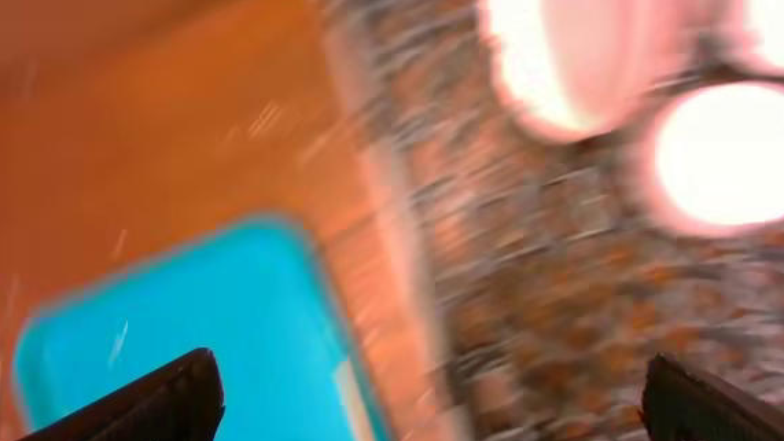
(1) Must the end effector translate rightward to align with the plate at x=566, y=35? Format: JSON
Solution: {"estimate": true}
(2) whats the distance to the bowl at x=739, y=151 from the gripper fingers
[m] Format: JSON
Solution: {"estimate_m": 0.30}
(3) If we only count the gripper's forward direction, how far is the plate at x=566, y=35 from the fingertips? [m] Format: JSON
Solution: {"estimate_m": 0.27}
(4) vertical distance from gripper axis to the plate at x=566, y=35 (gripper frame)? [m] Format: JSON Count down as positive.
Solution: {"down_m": -0.05}
